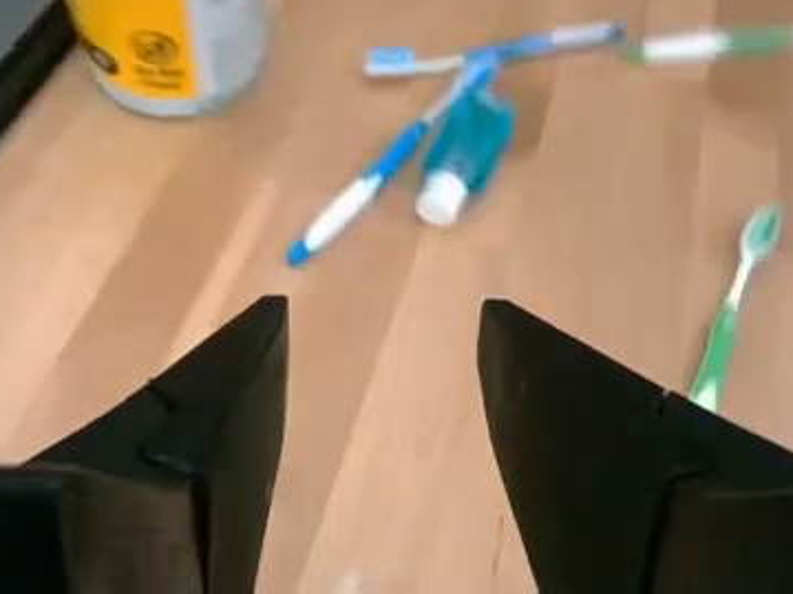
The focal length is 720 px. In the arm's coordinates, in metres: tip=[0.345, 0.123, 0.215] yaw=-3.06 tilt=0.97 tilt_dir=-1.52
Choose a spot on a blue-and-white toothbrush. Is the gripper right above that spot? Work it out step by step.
Blue-and-white toothbrush: pixel (350, 204)
Where the gripper would land: (318, 568)
Offset right in the picture ≈ 0.017 m
Offset up in the picture ≈ 0.173 m
Picture right, in the arm's axes = (cos(yaw), sin(yaw)) = (cos(-3.06), sin(-3.06)) = (-0.997, -0.082)
Picture up, in the arm's axes = (-sin(yaw), cos(yaw)) = (0.082, -0.997)
Move = offset right * picture right + offset up * picture up = 0.017 * (-0.997, -0.082) + 0.173 * (0.082, -0.997) = (-0.003, -0.174) m
Goal = tip + move = (0.345, 0.123) + (-0.003, -0.174) = (0.342, -0.051) m
Length of the move = sqrt((-0.003)^2 + (-0.174)^2) = 0.174 m
Lined up (within 0.02 m)? 0.174 >= 0.02, so no
